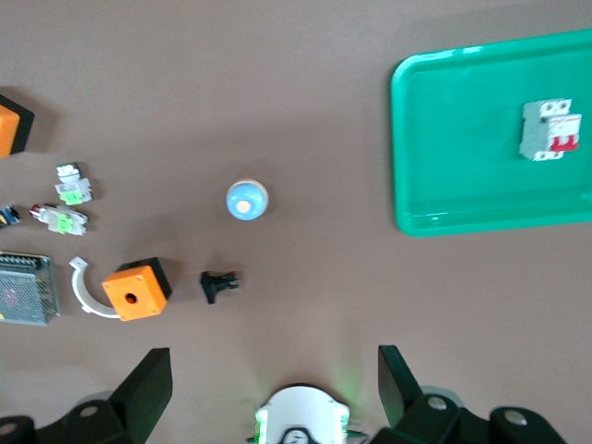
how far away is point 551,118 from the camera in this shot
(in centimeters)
45.3
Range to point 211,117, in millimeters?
536
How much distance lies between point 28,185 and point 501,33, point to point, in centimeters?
75.7
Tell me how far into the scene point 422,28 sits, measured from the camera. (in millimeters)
477
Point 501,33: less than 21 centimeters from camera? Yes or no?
no
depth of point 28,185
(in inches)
23.3
